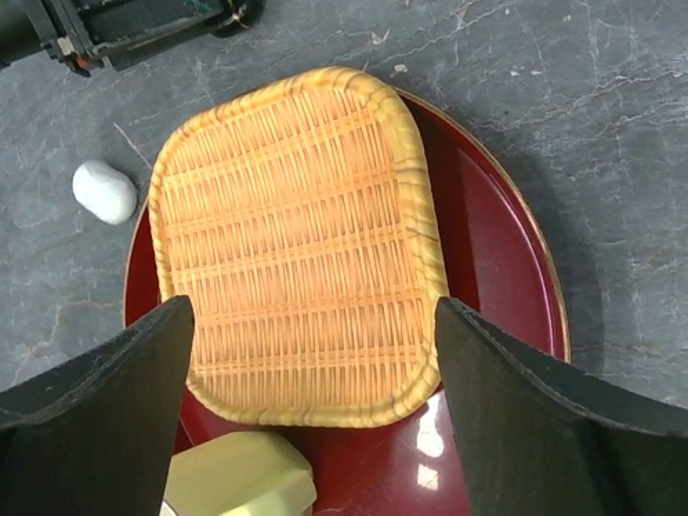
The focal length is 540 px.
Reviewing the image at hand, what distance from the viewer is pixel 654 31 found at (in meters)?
0.245

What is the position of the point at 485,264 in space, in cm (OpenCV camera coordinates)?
(7.3, 0.3, 28.1)

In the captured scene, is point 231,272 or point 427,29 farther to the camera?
point 231,272

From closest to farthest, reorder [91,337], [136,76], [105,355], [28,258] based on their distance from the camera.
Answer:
[105,355]
[136,76]
[91,337]
[28,258]

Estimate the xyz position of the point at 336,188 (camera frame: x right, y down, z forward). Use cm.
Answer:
(-0.5, -4.0, 31.0)

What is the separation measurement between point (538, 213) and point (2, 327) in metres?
0.519

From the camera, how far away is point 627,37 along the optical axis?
0.821 ft

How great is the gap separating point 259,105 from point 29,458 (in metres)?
0.277

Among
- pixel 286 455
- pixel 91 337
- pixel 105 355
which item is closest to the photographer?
pixel 105 355

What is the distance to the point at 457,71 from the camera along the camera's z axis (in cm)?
29.1

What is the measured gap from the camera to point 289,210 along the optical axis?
330mm

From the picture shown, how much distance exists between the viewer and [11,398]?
3.16 inches

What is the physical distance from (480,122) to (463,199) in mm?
43

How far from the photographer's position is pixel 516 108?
0.276m

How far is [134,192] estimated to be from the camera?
41.2 centimetres

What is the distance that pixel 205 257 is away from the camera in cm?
35.9

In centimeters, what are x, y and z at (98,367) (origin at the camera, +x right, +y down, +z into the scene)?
(-4.3, 1.9, 9.4)

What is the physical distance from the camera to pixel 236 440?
0.316 metres

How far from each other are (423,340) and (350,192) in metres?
0.090

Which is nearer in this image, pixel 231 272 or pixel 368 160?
pixel 368 160

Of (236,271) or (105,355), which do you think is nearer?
(105,355)

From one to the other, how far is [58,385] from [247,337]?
0.265m

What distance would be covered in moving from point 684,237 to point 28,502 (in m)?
0.263
